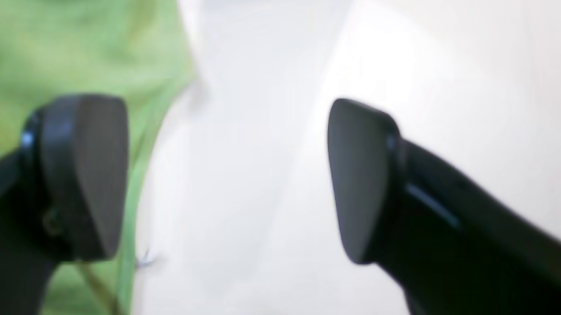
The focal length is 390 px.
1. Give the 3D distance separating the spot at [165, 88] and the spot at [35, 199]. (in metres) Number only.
0.181
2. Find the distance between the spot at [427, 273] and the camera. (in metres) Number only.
0.078
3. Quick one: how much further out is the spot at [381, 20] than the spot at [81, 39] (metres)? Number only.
0.150
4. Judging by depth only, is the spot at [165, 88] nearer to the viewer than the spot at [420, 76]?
Yes.
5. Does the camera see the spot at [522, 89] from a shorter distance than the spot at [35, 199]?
No.
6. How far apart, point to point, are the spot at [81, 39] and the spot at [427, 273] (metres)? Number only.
0.222
